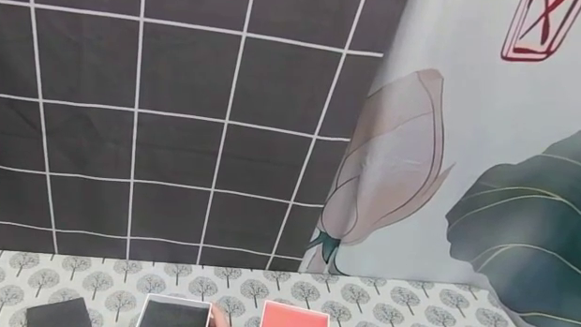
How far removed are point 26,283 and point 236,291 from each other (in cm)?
34.1

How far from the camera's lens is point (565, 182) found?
74.9 cm

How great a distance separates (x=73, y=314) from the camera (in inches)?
23.09

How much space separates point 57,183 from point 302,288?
44.7 cm

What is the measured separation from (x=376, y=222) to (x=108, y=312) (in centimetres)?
45.5

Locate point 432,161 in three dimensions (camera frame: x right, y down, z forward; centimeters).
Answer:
(20.4, 0.0, 70.5)

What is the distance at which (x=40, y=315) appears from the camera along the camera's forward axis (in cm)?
56.6

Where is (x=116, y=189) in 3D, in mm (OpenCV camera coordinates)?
(-269, 41, 651)

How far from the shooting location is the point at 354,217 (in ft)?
2.412

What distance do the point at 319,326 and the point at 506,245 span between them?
417 millimetres

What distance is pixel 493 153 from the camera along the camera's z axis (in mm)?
731

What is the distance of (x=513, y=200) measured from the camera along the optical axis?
2.586 feet

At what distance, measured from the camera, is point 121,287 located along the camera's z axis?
658mm

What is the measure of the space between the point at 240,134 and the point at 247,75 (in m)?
0.092

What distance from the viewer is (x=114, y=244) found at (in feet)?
2.295

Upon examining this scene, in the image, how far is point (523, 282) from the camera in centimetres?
80.6

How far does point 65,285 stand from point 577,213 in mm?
795

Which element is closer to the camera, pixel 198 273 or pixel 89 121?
pixel 89 121

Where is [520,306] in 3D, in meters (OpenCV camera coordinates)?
(0.385, 0.273, 0.805)
